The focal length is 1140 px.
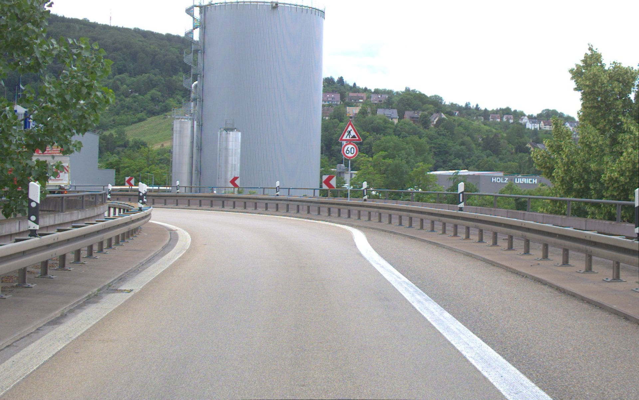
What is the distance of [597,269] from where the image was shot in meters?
16.9

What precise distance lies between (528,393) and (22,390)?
3613mm

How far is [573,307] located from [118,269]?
7.31 meters

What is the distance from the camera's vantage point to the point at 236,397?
26.2ft

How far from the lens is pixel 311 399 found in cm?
792

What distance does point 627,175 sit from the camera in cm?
2763

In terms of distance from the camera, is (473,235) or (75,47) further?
(473,235)

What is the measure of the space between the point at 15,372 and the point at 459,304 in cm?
662

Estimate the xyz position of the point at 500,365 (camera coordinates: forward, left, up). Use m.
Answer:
(9.50, -1.53, -1.40)

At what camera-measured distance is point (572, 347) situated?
1044 cm

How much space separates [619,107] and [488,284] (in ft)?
51.2

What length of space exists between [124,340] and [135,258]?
997 cm

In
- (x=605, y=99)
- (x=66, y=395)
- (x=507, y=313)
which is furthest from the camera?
(x=605, y=99)

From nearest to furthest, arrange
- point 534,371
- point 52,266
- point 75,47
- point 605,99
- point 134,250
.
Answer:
point 534,371 < point 75,47 < point 52,266 < point 134,250 < point 605,99

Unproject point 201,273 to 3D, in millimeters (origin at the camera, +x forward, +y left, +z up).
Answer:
(18153, 1841, -1231)

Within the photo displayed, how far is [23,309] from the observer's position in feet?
40.3

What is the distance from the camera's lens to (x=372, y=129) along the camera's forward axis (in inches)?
1610

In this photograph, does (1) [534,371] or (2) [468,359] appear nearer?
(1) [534,371]

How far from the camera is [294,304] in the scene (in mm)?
13833

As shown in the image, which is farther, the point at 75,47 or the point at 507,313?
the point at 75,47

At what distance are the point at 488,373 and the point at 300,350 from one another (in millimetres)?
1882

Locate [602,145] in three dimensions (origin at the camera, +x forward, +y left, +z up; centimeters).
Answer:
(2924, -732, 129)

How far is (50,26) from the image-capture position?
13548mm
